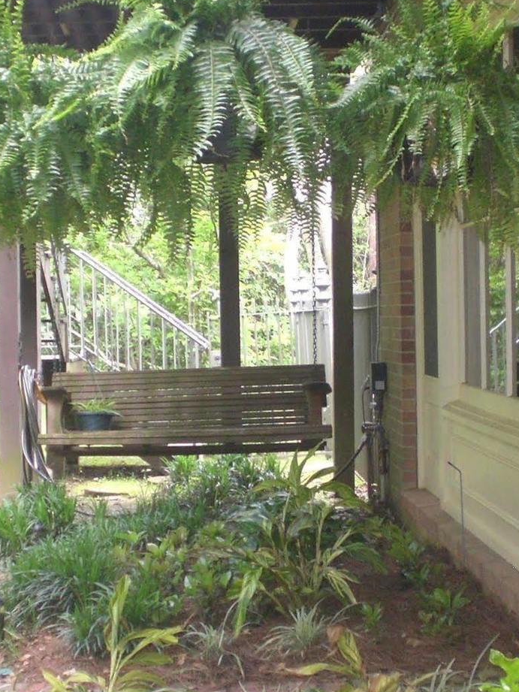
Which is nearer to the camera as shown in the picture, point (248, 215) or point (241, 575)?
point (248, 215)

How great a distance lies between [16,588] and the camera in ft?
15.4

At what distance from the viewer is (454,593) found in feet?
15.2

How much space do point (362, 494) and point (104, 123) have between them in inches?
241

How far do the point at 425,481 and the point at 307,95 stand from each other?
4.13 meters

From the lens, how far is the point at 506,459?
4.65m

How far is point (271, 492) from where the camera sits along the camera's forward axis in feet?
19.9

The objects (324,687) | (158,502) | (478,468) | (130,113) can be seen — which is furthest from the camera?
(158,502)

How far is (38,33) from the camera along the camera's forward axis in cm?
734

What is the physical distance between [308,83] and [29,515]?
4.01 meters

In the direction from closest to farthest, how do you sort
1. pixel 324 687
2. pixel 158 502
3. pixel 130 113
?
pixel 130 113
pixel 324 687
pixel 158 502

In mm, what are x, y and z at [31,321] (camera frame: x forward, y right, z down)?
(8488, -1705, -186)

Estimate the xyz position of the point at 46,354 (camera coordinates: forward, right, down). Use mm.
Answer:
(10026, -1878, 73)

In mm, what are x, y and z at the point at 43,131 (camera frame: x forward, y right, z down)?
(2352, -451, -448)

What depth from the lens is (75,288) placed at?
1052 centimetres

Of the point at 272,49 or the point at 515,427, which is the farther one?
the point at 515,427

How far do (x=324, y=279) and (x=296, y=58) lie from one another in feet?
35.0

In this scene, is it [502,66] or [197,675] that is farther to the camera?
[197,675]

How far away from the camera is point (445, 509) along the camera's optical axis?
5.75 m

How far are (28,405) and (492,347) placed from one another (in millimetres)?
3871

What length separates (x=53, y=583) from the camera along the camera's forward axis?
4663 mm

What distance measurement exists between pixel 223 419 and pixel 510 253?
9.91 feet

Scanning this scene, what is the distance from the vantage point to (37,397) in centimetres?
810
